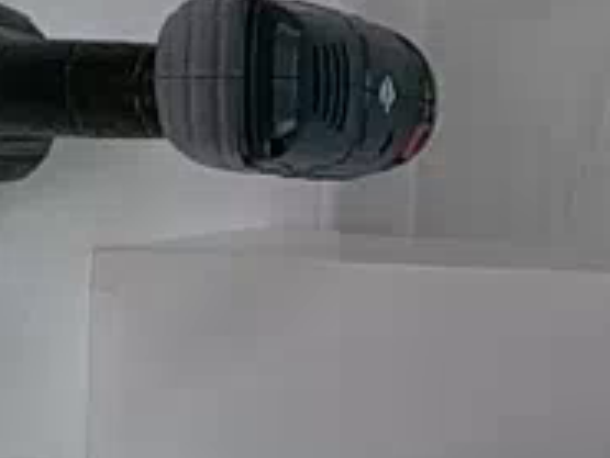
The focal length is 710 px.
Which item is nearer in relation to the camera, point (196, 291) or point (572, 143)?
point (196, 291)

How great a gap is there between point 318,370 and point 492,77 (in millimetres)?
626

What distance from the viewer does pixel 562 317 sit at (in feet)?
1.062

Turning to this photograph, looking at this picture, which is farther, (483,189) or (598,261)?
(483,189)

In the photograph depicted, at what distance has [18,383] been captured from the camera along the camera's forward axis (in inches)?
12.99

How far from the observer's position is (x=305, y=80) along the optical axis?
0.163 metres

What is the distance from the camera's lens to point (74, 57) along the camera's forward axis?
0.677 feet

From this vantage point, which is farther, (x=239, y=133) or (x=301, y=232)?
(x=301, y=232)

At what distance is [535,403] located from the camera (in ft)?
1.076

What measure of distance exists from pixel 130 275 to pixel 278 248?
3.44 inches

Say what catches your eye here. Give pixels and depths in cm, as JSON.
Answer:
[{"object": "drill", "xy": [344, 90], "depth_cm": 17.6}]

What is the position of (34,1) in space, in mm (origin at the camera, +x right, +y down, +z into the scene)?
(-117, -100, 327)

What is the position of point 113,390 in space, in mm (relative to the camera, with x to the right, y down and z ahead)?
(-95, 82, 378)

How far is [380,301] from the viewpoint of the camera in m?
0.345

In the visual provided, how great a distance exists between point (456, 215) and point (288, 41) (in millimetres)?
753

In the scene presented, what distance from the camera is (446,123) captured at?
0.887 meters

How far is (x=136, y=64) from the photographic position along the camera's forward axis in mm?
201

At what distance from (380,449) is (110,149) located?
0.691 ft
